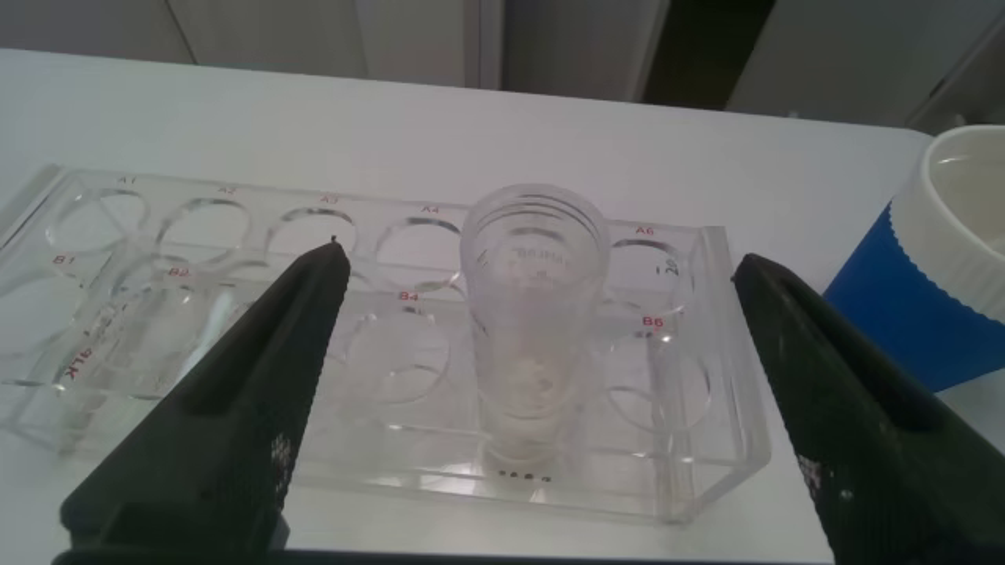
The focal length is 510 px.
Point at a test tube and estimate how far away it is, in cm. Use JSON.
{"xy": [536, 248], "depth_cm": 10.5}
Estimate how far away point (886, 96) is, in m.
1.14
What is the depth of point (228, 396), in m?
0.08
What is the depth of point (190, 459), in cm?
6.8
